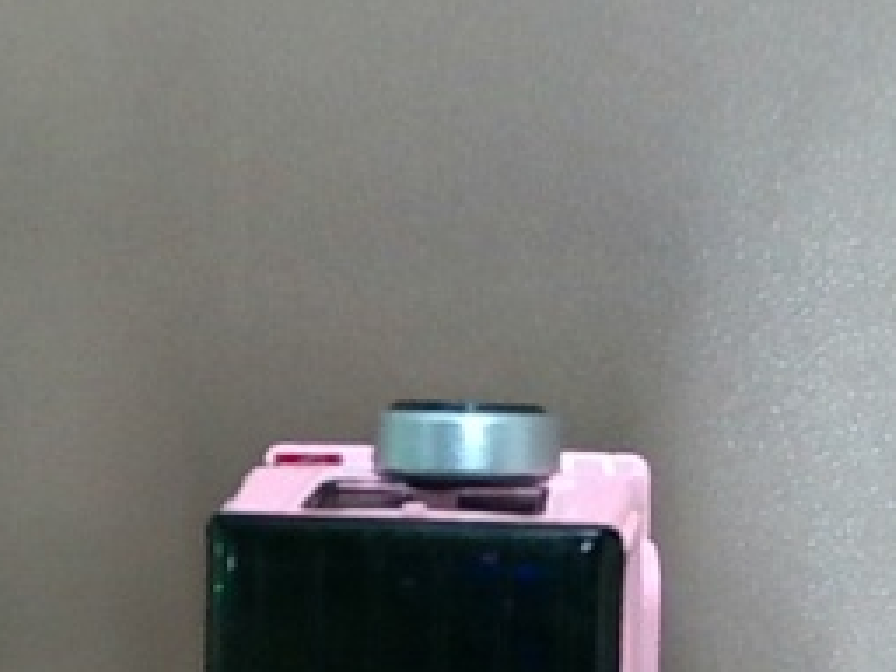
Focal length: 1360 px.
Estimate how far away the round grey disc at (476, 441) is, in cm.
14.4
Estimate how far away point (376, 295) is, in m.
0.182
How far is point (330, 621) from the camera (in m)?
0.135
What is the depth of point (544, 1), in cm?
18.0
